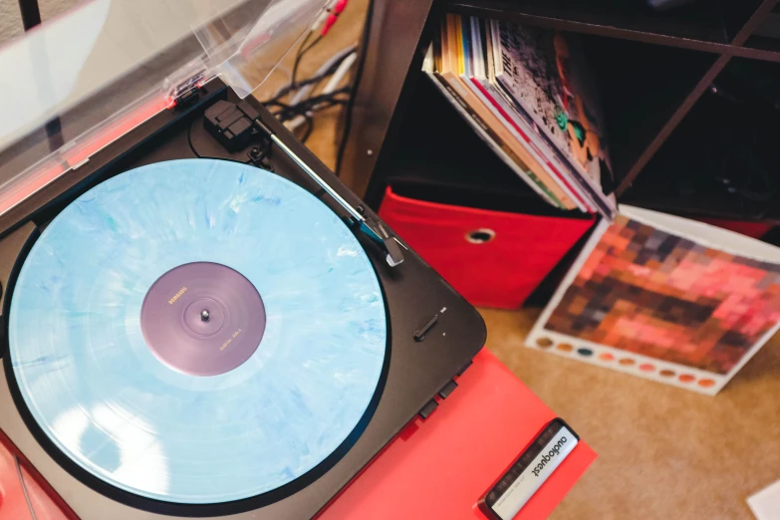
Prompt: will need to grip the vinyl record near [197, 333], how wide is it
Response: Roughly 30.0 cm.

Prompt: Camera-to-red storage bin near [483, 246] range?
Response: Roughly 130.9 cm.

Prompt: Guess how far the vinyl record near [197, 333] is from the lens.
Response: Roughly 94.1 cm.

